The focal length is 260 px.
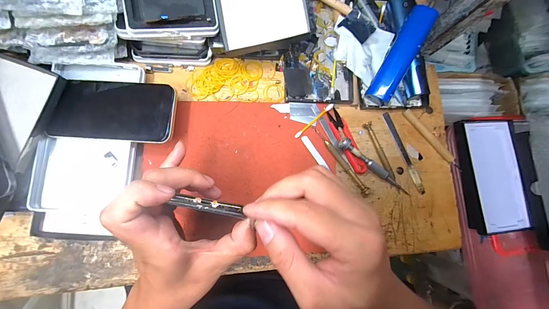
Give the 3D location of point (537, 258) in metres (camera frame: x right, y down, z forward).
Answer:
(0.425, 0.167, 0.415)

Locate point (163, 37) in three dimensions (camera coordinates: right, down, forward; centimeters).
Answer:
(-13.0, -13.7, 30.0)

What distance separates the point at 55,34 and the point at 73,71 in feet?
0.17

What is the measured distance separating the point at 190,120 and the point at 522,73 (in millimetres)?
657

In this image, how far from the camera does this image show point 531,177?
0.38 metres

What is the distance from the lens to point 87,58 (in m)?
0.30

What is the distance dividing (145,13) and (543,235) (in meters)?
0.59

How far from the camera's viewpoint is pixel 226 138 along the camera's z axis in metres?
0.35

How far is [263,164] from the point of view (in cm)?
35.0

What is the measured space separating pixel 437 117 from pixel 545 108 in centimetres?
28.6

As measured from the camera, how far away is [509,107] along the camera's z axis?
51.0 centimetres

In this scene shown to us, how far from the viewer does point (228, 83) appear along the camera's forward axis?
357mm

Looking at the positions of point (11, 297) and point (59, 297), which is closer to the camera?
point (11, 297)

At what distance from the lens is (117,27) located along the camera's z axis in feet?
0.94

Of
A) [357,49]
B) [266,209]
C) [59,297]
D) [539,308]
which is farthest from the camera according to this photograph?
[59,297]

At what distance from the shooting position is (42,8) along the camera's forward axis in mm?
243

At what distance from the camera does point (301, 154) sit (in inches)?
13.95

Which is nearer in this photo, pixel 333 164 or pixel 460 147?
pixel 333 164

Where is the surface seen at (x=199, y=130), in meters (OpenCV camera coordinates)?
(-0.100, -0.032, 0.342)

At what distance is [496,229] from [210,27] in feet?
1.57

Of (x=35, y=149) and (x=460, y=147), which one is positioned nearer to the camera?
(x=35, y=149)

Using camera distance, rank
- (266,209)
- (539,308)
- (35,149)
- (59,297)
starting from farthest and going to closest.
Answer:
(59,297) → (539,308) → (35,149) → (266,209)

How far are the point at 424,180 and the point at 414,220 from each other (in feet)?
0.20
